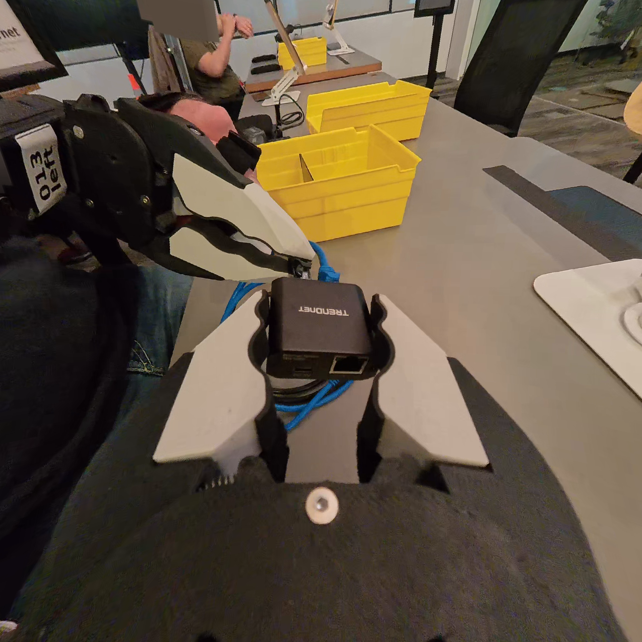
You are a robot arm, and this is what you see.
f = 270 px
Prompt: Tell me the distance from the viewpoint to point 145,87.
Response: From the lens, point 145,87 is about 313.2 cm away.

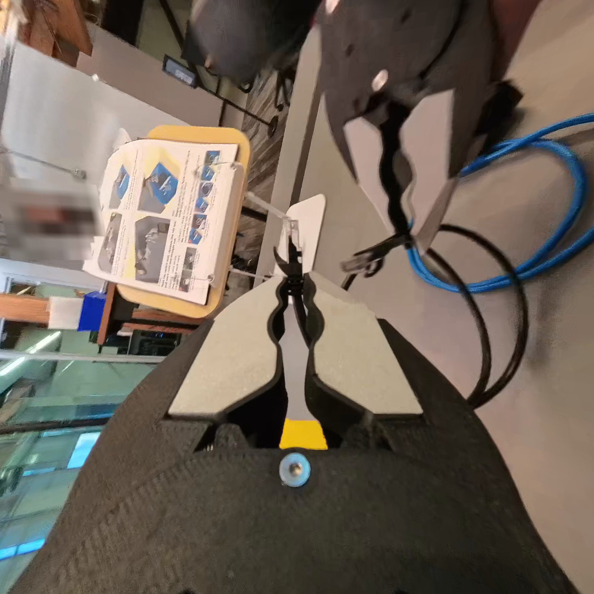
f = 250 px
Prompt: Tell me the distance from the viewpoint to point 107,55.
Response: From the lens, point 107,55 is about 426.9 cm away.

